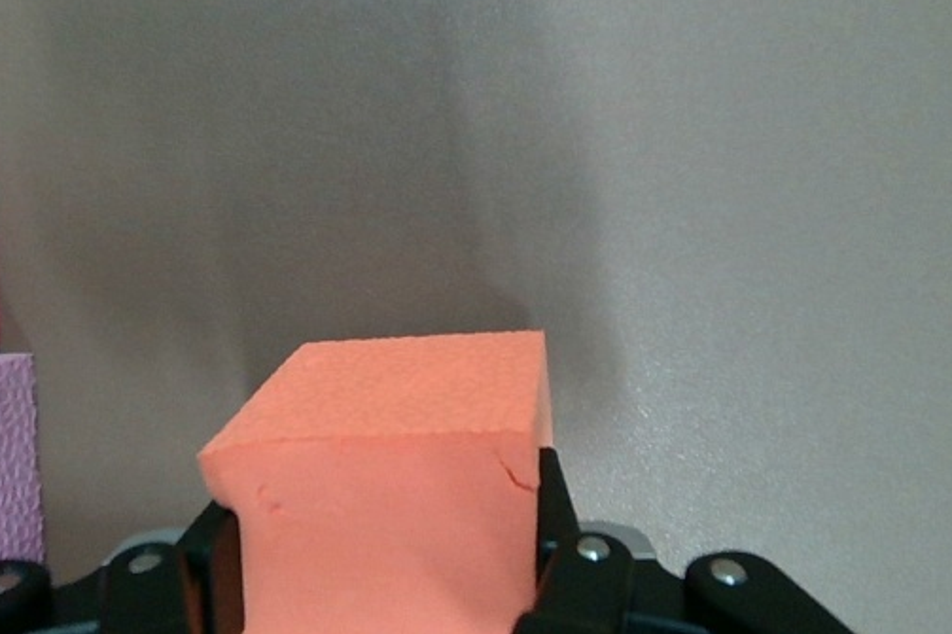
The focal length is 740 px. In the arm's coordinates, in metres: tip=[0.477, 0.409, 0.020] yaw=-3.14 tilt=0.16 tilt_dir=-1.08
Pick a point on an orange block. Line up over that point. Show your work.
Orange block: at (375, 472)
Where the gripper would land: (401, 481)
Error right in the image: about 0.002 m
Error up in the image: about 0.015 m
Image right, in the arm's axes = (cos(yaw), sin(yaw)) = (cos(-3.14), sin(-3.14)) = (-1.000, -0.002)
Image up, in the arm's axes = (-sin(yaw), cos(yaw)) = (0.002, -1.000)
Move = error right * image right + error up * image up = 0.002 * (-1.000, -0.002) + 0.015 * (0.002, -1.000) = (-0.002, -0.015) m
Target = tip + move = (0.477, 0.409) + (-0.002, -0.015) = (0.475, 0.394) m
Distance to move = sqrt((-0.002)^2 + (-0.015)^2) = 0.015 m
Lined up already (within 0.02 m)? 0.015 < 0.02, so yes
